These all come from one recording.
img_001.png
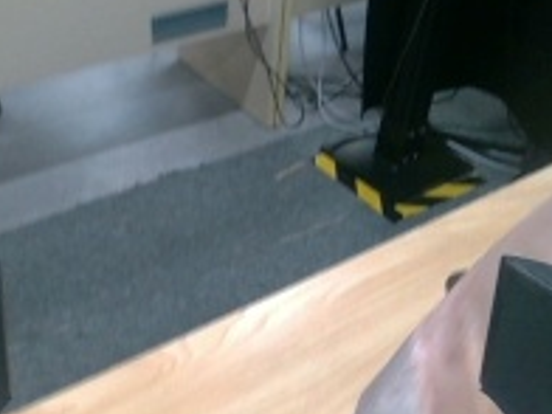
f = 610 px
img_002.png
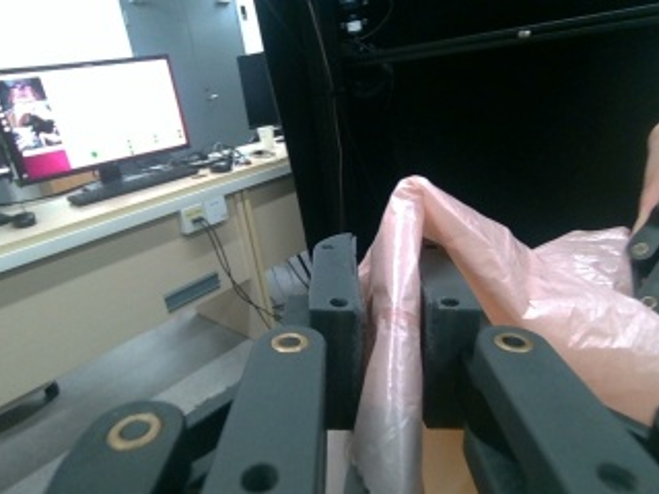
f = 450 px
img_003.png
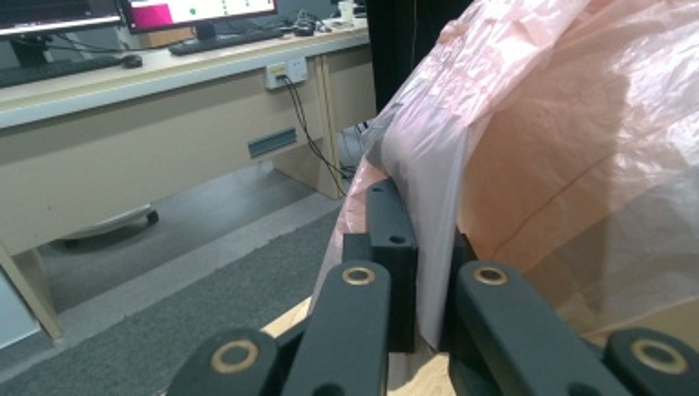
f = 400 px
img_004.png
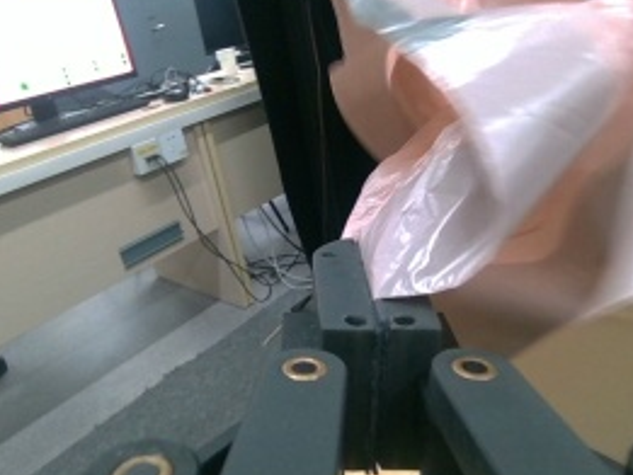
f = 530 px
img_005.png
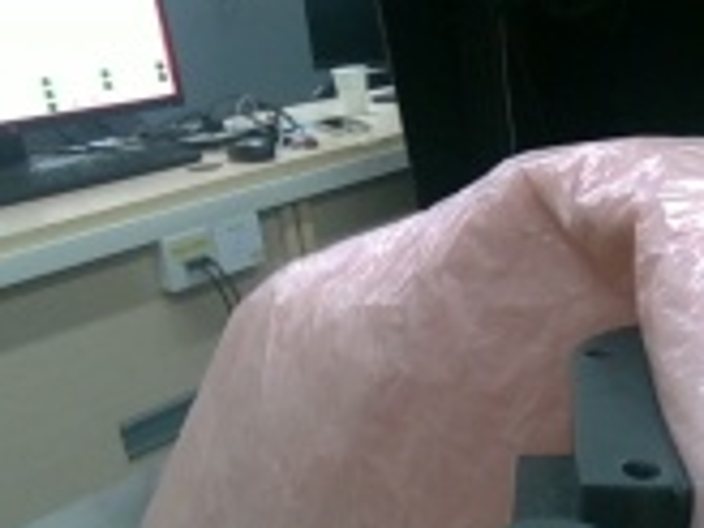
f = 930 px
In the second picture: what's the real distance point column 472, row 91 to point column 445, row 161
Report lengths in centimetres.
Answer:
22 cm
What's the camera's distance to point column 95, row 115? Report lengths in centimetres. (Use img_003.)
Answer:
114 cm
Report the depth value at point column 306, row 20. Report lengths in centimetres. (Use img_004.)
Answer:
138 cm
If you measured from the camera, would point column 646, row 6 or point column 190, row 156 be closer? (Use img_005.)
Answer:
Point column 646, row 6
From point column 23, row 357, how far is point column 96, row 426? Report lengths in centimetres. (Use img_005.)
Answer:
16 cm
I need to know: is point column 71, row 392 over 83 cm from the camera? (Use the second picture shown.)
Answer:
Yep
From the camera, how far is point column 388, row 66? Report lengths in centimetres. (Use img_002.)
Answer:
138 cm
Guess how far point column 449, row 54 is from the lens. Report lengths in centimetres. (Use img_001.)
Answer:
162 cm
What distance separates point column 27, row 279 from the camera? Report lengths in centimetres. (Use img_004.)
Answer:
129 cm
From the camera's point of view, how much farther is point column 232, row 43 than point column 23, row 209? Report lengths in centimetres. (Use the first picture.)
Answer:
41 cm
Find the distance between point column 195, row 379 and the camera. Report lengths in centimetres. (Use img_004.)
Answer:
153 cm
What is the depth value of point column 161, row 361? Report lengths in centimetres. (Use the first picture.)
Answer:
44 cm
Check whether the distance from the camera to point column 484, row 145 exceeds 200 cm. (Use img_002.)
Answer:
Nope
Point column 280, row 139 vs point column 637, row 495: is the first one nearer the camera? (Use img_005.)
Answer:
Nope
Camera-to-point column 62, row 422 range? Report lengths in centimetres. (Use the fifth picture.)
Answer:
145 cm
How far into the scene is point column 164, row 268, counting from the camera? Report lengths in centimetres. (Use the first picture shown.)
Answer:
135 cm
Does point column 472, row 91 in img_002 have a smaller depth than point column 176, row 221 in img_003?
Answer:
Yep
